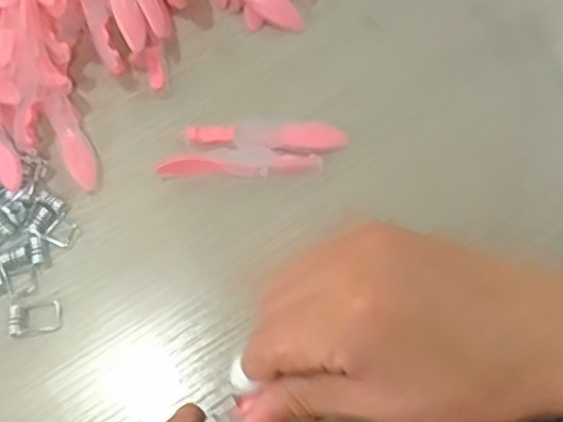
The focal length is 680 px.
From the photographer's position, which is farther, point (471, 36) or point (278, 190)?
point (471, 36)

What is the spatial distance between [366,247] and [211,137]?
130mm

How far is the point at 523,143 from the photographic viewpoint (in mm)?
339

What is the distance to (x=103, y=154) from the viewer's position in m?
0.335

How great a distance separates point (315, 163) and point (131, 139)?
0.310 feet

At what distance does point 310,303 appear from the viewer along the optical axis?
22.6cm

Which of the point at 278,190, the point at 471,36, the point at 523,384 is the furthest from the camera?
the point at 471,36

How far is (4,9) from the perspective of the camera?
31.8 cm

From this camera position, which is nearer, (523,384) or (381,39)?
(523,384)

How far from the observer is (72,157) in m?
0.328

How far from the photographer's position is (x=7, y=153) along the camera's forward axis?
1.037 ft

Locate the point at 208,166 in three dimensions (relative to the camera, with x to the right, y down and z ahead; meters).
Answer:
(-0.035, -0.022, 0.326)

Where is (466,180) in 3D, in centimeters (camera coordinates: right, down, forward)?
(9.1, -1.5, 33.5)

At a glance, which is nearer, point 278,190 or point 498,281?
point 498,281

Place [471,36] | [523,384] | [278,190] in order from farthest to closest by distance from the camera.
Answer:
[471,36]
[278,190]
[523,384]

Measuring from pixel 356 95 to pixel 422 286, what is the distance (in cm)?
15.1

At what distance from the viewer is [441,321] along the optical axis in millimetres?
220

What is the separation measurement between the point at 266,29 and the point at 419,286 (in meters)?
0.191

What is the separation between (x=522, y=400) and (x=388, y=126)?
0.522ft

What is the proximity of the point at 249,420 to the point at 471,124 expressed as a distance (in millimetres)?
190

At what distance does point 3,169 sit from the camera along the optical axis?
31.5 cm

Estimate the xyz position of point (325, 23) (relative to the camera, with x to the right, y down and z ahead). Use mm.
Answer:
(24, -101, 361)

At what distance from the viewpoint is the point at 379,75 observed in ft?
1.169
